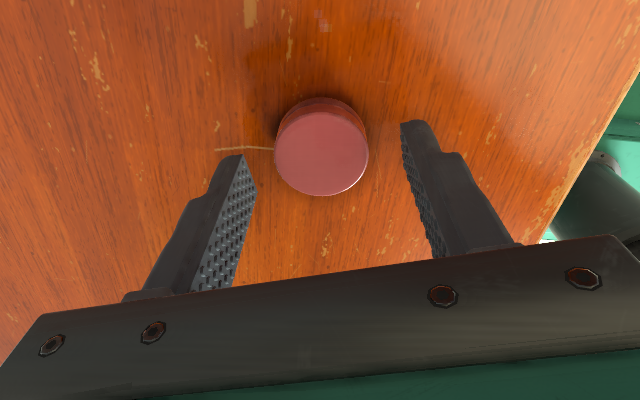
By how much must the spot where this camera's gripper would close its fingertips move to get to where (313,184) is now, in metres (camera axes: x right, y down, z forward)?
(-0.005, 0.010, 0.009)

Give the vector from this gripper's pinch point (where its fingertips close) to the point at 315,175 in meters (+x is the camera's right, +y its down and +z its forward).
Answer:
(-0.004, 0.006, 0.007)

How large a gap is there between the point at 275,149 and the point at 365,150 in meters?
0.04

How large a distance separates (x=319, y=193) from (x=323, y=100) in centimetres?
4.0

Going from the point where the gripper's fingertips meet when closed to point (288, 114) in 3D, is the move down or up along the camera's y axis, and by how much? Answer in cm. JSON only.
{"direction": "up", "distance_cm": 1.9}

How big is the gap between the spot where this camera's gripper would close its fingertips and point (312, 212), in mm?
48

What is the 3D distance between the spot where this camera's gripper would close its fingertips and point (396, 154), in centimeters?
4.0

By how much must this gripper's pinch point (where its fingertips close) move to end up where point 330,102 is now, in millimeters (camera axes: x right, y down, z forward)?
(3, -23, -1)

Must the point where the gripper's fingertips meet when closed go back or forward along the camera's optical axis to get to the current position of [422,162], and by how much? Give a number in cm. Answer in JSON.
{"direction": "back", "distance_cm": 3.7}

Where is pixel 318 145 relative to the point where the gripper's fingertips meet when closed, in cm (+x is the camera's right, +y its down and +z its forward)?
(-0.2, -0.5, -0.2)

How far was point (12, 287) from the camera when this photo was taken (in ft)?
0.76

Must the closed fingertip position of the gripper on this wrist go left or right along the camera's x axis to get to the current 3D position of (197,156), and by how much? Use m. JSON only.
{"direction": "left", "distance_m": 0.060}

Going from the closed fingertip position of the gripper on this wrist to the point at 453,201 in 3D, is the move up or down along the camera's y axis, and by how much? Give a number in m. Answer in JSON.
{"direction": "down", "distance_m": 0.017}

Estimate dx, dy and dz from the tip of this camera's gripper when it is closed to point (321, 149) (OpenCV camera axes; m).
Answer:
(-0.001, -0.004, -0.001)

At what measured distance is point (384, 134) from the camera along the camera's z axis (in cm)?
16.7

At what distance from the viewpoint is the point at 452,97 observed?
156mm

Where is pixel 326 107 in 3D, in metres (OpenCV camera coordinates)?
(0.003, -0.037, 0.146)

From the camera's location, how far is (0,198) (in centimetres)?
19.2

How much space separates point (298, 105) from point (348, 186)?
4.1 centimetres

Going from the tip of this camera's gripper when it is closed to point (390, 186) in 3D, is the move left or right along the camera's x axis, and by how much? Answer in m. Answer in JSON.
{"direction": "right", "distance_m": 0.034}
